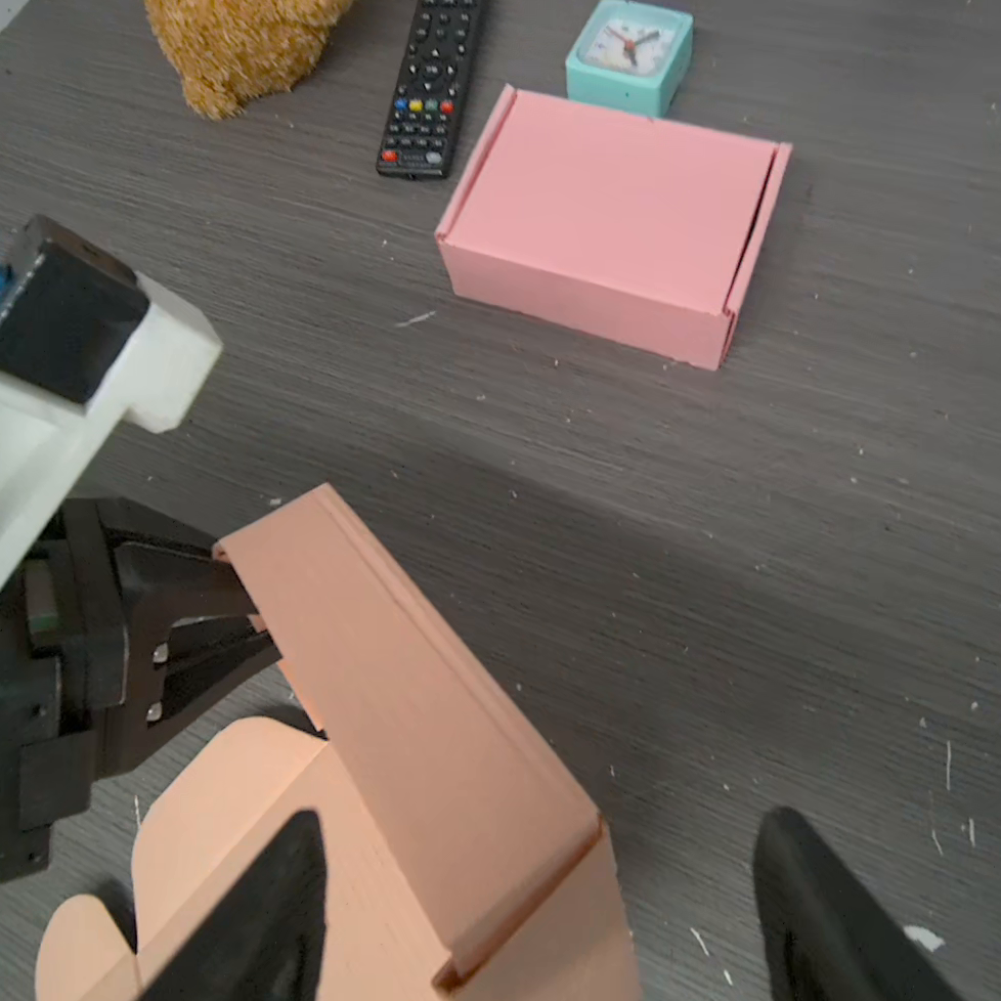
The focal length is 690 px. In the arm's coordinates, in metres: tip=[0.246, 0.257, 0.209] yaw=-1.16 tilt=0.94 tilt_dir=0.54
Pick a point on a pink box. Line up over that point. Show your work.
Pink box: pixel (606, 211)
Spot straight below the gripper: (580, 834)
Error right in the picture ~ 0.009 m
Error up in the picture ~ 0.253 m
Picture right, in the arm's axes = (cos(yaw), sin(yaw)) = (cos(-1.16), sin(-1.16)) = (0.399, -0.917)
Picture up, in the arm's axes = (-sin(yaw), cos(yaw)) = (0.917, 0.399)
Move = error right * picture right + error up * picture up = 0.009 * (0.399, -0.917) + 0.253 * (0.917, 0.399) = (0.236, 0.093) m
Target = tip + move = (0.246, 0.257) + (0.236, 0.093) = (0.482, 0.350) m
Distance to move = sqrt(0.236**2 + 0.093**2) = 0.254 m
Already lined up (within 0.02 m)? 0.254 >= 0.02, so no
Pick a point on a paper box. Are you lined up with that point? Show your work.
Paper box: pixel (477, 941)
Spot straight below the gripper: (580, 834)
Error right in the picture ~ -0.019 m
Error up in the picture ~ -0.016 m
Picture right, in the arm's axes = (cos(yaw), sin(yaw)) = (cos(-1.16), sin(-1.16)) = (0.399, -0.917)
Picture up, in the arm's axes = (-sin(yaw), cos(yaw)) = (0.917, 0.399)
Move = error right * picture right + error up * picture up = -0.019 * (0.399, -0.917) + (-0.016) * (0.917, 0.399) = (-0.022, 0.011) m
Target = tip + move = (0.246, 0.257) + (-0.022, 0.011) = (0.224, 0.268) m
Distance to move = sqrt((-0.022)**2 + 0.011**2) = 0.025 m
Lined up (within 0.02 m)? 0.025 >= 0.02, so no
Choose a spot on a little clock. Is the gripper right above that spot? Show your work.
Little clock: pixel (634, 45)
Spot straight below the gripper: (580, 834)
Error right in the picture ~ 0.030 m
Error up in the picture ~ 0.383 m
Picture right, in the arm's axes = (cos(yaw), sin(yaw)) = (cos(-1.16), sin(-1.16)) = (0.399, -0.917)
Picture up, in the arm's axes = (-sin(yaw), cos(yaw)) = (0.917, 0.399)
Move = error right * picture right + error up * picture up = 0.030 * (0.399, -0.917) + 0.383 * (0.917, 0.399) = (0.363, 0.125) m
Target = tip + move = (0.246, 0.257) + (0.363, 0.125) = (0.609, 0.382) m
Distance to move = sqrt(0.363**2 + 0.125**2) = 0.384 m
Lined up (within 0.02 m)? 0.384 >= 0.02, so no
